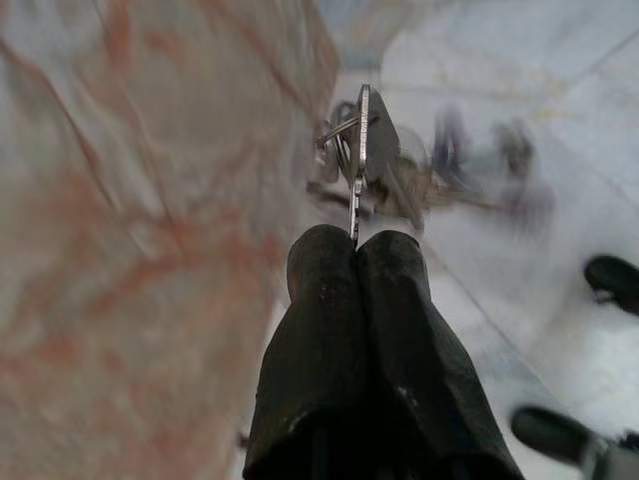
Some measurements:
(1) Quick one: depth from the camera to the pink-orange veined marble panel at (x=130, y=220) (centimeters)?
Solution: ~35.3 centimeters
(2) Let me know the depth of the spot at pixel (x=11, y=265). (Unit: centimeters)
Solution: ~27.2 centimeters
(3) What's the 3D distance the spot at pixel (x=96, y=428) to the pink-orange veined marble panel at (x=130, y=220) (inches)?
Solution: ~7.3 inches
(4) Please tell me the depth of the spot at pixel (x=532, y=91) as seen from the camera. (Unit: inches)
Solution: ~31.4 inches
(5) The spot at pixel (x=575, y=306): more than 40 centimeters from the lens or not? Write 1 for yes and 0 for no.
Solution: 1
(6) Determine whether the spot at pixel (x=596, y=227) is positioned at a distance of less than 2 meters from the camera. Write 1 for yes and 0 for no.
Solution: 1
